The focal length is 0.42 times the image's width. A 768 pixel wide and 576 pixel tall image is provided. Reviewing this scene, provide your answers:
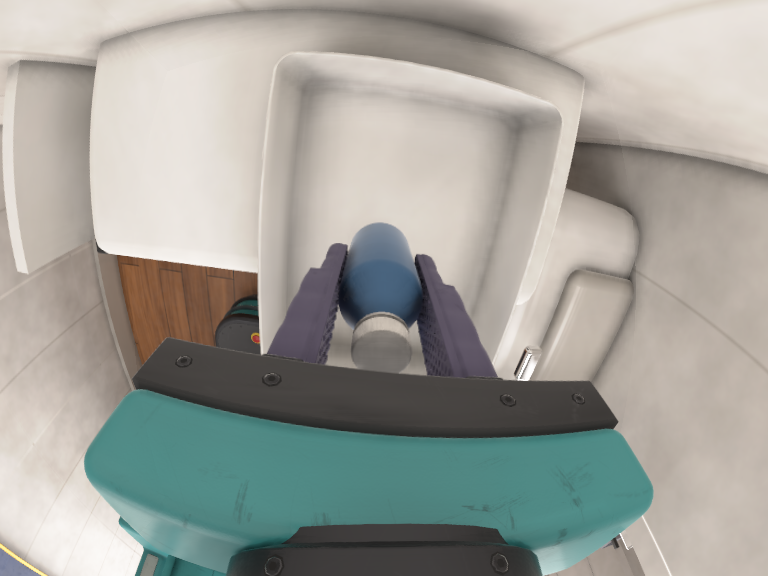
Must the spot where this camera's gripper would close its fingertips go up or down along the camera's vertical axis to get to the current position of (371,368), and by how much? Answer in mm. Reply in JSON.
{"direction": "down", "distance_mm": 46}

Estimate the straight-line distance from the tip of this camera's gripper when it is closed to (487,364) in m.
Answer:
0.12

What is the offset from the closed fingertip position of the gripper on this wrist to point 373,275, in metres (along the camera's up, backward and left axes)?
(-0.009, 0.060, 0.002)

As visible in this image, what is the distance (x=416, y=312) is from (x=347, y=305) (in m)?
0.03

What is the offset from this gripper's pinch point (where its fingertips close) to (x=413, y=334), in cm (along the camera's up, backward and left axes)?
(-6.7, -15.4, -3.6)

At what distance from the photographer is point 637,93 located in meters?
0.22

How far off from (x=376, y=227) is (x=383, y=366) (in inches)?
4.54

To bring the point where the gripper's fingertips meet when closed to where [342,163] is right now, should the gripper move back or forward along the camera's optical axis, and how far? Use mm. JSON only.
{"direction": "forward", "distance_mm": 74}

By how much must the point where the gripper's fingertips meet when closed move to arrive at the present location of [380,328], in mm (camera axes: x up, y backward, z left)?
(-29, 90, -1)

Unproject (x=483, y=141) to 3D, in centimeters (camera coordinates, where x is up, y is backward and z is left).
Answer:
(14.0, -27.4, -9.5)

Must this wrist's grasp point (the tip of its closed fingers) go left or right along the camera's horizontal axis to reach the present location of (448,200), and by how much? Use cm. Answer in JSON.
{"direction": "right", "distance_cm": 6.5}

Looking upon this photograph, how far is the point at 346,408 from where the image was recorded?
66 mm

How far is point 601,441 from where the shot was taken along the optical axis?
6.0 centimetres

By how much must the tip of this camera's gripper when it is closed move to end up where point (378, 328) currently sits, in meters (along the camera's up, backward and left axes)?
(-0.029, 0.090, -0.001)

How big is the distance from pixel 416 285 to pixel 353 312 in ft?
0.11

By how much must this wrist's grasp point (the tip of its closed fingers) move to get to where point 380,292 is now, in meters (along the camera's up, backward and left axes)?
(-0.016, 0.066, -0.001)

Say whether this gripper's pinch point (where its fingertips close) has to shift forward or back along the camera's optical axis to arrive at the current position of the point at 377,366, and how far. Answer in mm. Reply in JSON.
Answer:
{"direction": "back", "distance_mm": 84}

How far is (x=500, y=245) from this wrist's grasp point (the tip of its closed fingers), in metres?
0.15

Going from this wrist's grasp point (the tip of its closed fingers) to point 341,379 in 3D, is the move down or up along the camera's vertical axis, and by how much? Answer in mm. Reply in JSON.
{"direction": "down", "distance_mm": 36}

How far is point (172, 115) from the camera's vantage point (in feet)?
0.82
